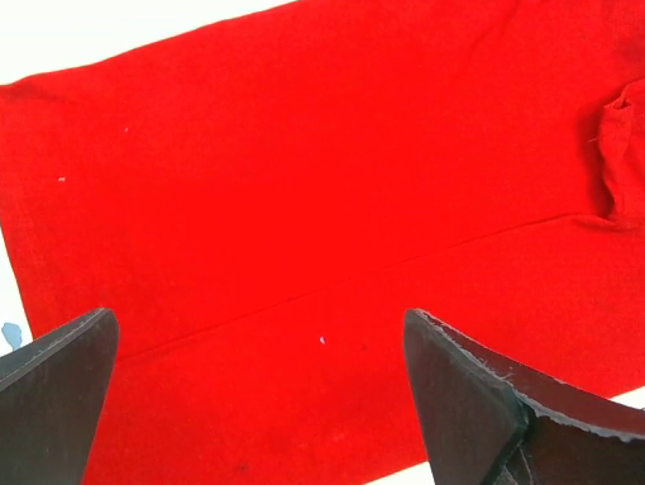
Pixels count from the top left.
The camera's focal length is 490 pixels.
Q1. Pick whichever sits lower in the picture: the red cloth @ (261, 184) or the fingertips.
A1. the fingertips

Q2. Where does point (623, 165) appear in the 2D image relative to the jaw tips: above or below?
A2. above

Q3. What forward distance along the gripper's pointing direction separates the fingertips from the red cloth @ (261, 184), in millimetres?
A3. 168 millimetres

